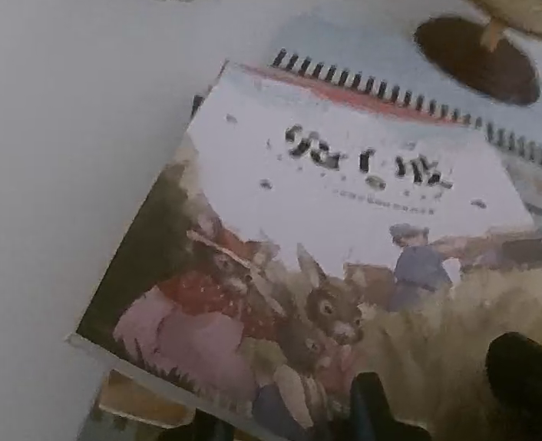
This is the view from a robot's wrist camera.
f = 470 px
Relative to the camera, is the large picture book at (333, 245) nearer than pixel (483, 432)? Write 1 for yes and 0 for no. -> 0
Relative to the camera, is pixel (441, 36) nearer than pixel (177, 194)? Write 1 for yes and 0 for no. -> 0
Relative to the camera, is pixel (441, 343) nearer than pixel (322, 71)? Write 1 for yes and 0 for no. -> 1
